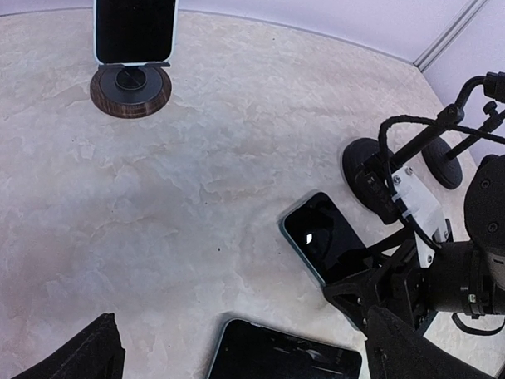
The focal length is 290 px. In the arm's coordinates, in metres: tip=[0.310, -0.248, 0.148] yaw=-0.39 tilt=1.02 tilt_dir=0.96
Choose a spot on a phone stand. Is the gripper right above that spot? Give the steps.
Phone stand: at (125, 91)
Where the gripper would land: (183, 335)
Offset right in the picture ≈ -0.083 m
Offset up in the picture ≈ 0.229 m
Picture right, in the arm's axes = (cos(yaw), sin(yaw)) = (cos(-0.39), sin(-0.39)) = (0.925, -0.380)
Picture up, in the arm's axes = (-sin(yaw), cos(yaw)) = (0.380, 0.925)
Move = offset right * picture right + offset up * picture up = -0.083 * (0.925, -0.380) + 0.229 * (0.380, 0.925) = (0.010, 0.243) m
Goal = tip + move = (0.310, -0.248) + (0.010, 0.243) = (0.320, -0.005) m
Length of the move = sqrt(0.010^2 + 0.243^2) = 0.243 m
Lined up (within 0.02 m)? 0.243 >= 0.02, so no
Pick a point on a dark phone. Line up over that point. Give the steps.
Dark phone: at (317, 230)
Where the gripper would land: (183, 335)
Offset right in the picture ≈ 0.130 m
Offset up in the picture ≈ 0.101 m
Picture right, in the arm's axes = (cos(yaw), sin(yaw)) = (cos(-0.39), sin(-0.39)) = (0.925, -0.380)
Picture up, in the arm's axes = (-sin(yaw), cos(yaw)) = (0.380, 0.925)
Move = offset right * picture right + offset up * picture up = 0.130 * (0.925, -0.380) + 0.101 * (0.380, 0.925) = (0.159, 0.044) m
Goal = tip + move = (0.310, -0.248) + (0.159, 0.044) = (0.469, -0.204) m
Length of the move = sqrt(0.159^2 + 0.044^2) = 0.165 m
Lined up before moving (within 0.02 m)? 0.165 >= 0.02, so no
